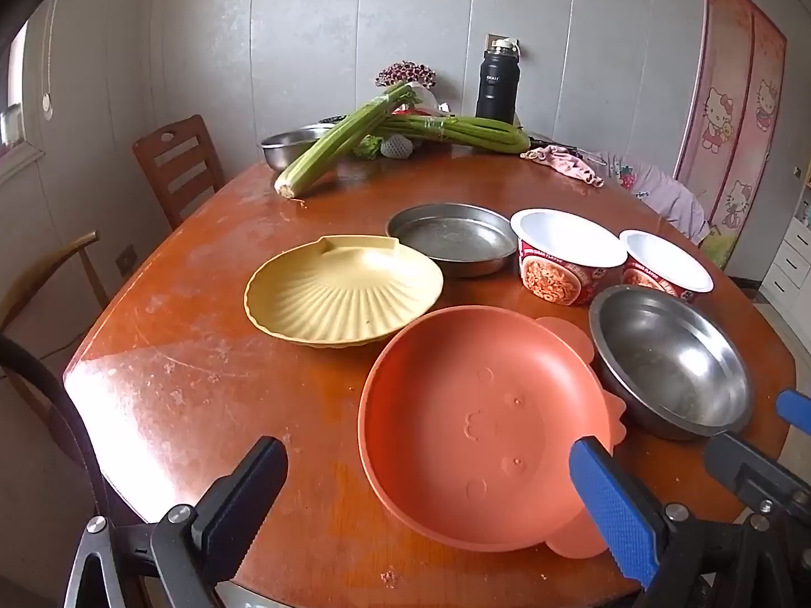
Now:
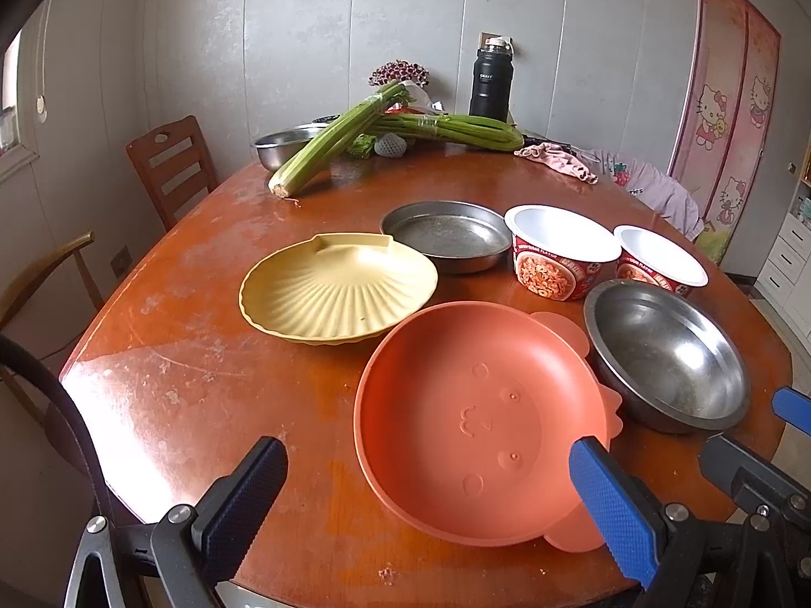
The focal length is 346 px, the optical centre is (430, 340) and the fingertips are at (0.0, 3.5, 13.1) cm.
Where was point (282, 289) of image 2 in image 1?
[287, 291]
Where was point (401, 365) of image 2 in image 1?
[406, 369]
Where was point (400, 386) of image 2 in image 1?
[404, 389]
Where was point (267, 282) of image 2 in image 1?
[272, 284]
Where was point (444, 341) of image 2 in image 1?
[449, 345]
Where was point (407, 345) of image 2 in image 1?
[412, 348]
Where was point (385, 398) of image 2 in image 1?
[390, 402]
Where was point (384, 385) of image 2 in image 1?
[388, 388]
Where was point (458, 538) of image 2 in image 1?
[460, 543]
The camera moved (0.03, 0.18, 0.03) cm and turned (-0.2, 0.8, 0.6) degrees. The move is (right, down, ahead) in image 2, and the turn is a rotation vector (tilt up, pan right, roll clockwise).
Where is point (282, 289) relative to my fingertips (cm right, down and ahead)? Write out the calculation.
In image 1: (287, 291)
Lens distortion: small
Without the rotation = (287, 291) rotated by (0.2, -0.8, -0.6) degrees = (281, 291)
Shift in y = 291 - 289 = 2 px, too small to triangulate
Estimated depth ≈ 26.3 cm
Right of the camera ≈ -12.2 cm
Down from the camera ≈ -4.2 cm
Offset = (right, down, depth) - fingertips = (-12.2, -4.2, 26.3) - (0.0, 3.5, 13.1) = (-12.2, -7.7, 13.2) cm
Would closing now pinch that exact spot? no
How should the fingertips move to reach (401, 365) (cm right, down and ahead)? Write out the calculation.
In image 1: (406, 369)
Lens distortion: small
Without the rotation = (406, 369) rotated by (0.2, -0.8, -0.6) degrees = (401, 368)
Shift in y = 368 - 365 = 3 px, too small to triangulate
Estimated depth ≈ 20.0 cm
Right of the camera = (x - centre x) * depth / focal length = (401 - 430) * 20.0 / 346 = -1.7 cm
Down from the camera = (y - centre y) * depth / focal length = (365 - 340) * 20.0 / 346 = 1.4 cm
Offset = (right, down, depth) - fingertips = (-1.7, 1.4, 20.0) - (0.0, 3.5, 13.1) = (-1.7, -2.1, 6.9) cm
Would closing now pinch that exact spot? no
